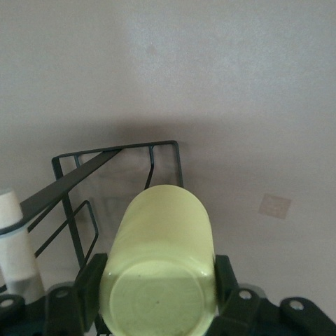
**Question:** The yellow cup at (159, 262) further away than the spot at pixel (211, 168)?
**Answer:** No.

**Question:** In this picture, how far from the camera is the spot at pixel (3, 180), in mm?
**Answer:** 308 mm.

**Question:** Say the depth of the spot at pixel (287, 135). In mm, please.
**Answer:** 263 mm.

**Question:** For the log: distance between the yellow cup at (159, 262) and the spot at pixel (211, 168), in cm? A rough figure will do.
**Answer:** 17 cm.

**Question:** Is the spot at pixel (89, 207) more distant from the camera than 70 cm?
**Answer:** No.

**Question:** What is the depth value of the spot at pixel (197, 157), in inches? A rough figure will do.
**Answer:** 11 in.

